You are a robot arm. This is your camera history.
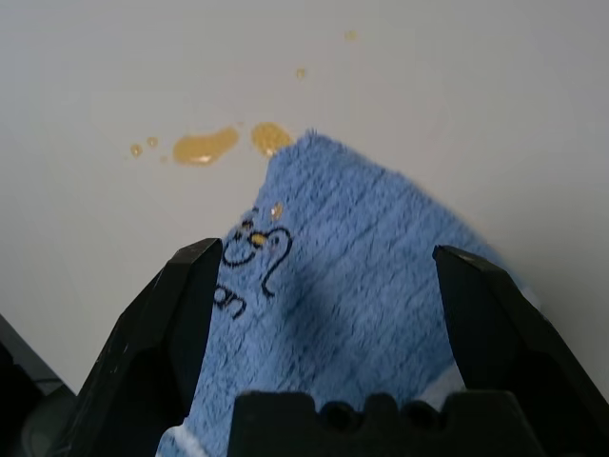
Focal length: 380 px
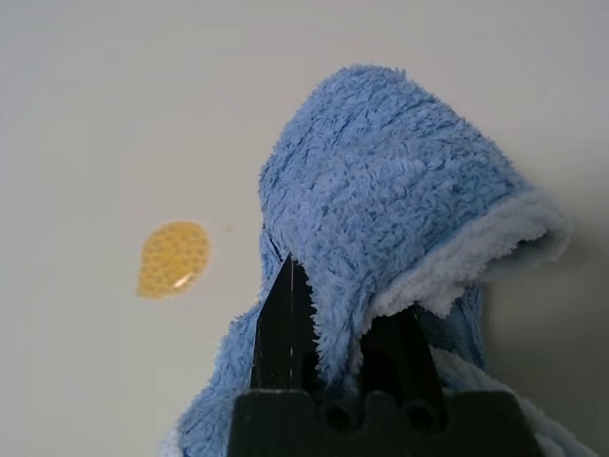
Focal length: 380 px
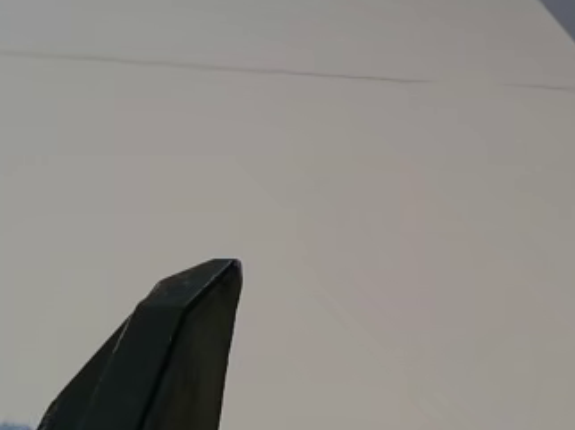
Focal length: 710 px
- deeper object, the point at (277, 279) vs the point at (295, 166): The point at (295, 166)
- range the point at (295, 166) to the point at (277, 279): 7.9 cm
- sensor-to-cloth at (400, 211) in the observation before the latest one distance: 8.0 cm
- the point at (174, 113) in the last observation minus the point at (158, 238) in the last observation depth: 8.9 cm
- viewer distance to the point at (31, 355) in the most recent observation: 24.0 cm
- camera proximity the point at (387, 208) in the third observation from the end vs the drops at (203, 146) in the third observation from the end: The point at (387, 208) in the third observation from the end
